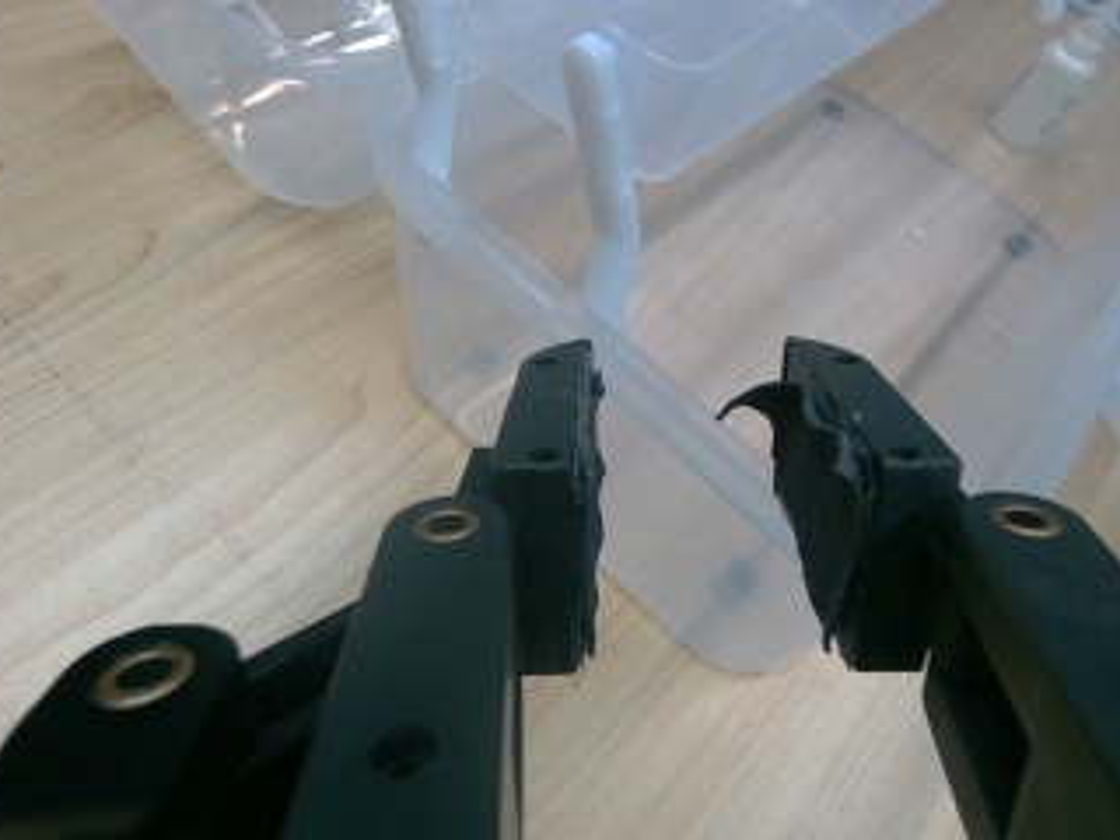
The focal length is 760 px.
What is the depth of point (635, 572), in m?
0.246
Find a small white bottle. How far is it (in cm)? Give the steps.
Position in the image: (1058, 78)
Endpoints: (1032, 63), (1076, 98)
Span in the image = √((1076 - 1032)² + (98 - 63)²) = 56 px
Actual span ≈ 2.9 cm
Distance = focal length · actual span / span in the image = 760 · 2.9 / 56 = 39.4 cm
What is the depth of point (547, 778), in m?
0.211
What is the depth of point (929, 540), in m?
0.083
